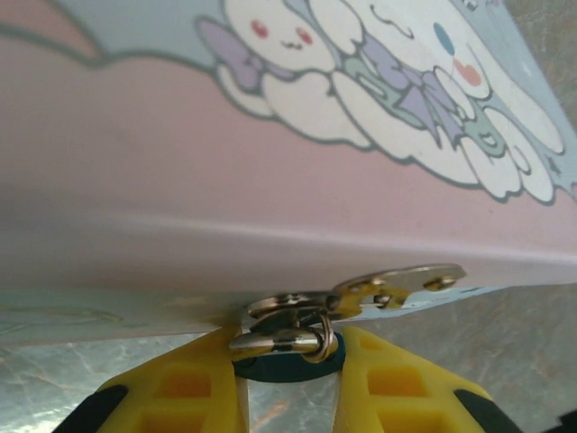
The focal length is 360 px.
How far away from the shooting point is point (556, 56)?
1.213 ft

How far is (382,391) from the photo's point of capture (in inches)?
2.52

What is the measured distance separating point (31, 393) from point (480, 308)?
0.306 m

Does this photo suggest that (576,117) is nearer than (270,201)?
No

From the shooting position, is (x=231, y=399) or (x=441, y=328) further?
(x=441, y=328)

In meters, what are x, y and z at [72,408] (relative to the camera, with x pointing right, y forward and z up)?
(-0.076, 0.127, -0.069)

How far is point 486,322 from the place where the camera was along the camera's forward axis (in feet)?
0.989

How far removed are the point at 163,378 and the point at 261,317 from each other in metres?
0.022

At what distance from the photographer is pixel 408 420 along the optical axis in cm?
5.5

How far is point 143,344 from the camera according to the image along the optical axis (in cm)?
14.0

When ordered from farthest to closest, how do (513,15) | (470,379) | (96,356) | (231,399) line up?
(513,15) > (470,379) > (96,356) > (231,399)

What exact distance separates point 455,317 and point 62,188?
29.8 centimetres

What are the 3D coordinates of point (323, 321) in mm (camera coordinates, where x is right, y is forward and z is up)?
(7, 67, -20)

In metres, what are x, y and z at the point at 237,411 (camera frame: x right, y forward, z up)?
(-0.008, 0.059, -0.033)

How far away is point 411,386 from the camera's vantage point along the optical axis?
64 millimetres

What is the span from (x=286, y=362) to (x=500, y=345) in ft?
1.068

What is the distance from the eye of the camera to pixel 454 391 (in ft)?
0.201

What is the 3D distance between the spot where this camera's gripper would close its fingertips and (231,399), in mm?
35

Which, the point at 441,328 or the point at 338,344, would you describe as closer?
the point at 338,344

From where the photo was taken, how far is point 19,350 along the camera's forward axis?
11.7 centimetres

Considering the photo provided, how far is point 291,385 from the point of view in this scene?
0.072m

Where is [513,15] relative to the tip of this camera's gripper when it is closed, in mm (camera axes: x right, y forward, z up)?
(202, 218, 213)

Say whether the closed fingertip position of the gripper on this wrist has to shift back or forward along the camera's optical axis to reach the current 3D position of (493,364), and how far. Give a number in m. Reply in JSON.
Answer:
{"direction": "forward", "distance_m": 0.218}

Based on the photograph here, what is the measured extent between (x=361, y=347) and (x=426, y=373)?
15 millimetres

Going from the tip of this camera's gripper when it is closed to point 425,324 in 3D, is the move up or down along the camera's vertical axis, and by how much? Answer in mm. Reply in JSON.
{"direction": "down", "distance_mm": 41}

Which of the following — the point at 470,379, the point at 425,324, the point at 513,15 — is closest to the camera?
the point at 425,324
